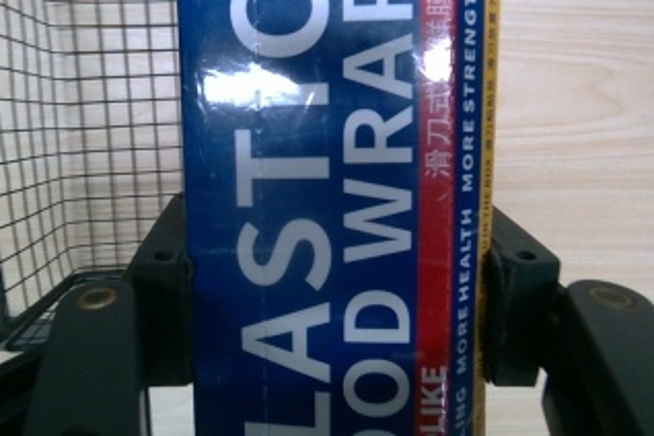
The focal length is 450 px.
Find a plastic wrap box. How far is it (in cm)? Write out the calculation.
Position in the image: (338, 33)
Endpoints: (186, 189), (488, 189)
Size in the image = 488 - 186 = 302 px
True size ≈ 4.9 cm
Depth = focal length * true size / size in the image = 450 * 4.9 / 302 = 7.3 cm
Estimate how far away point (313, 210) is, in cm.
7.2
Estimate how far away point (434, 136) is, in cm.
7.0
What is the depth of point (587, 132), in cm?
26.4
